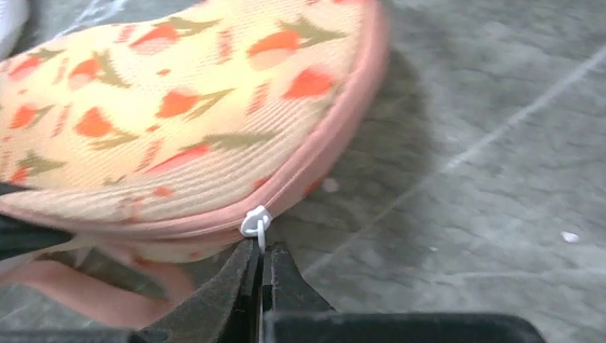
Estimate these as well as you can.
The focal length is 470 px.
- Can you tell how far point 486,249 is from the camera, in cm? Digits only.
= 18.2
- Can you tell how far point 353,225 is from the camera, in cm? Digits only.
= 20.8
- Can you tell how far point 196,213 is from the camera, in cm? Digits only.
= 14.5
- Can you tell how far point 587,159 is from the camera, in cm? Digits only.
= 17.9
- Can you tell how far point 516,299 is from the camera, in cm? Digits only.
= 17.2
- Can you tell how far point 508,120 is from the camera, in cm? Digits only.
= 19.6
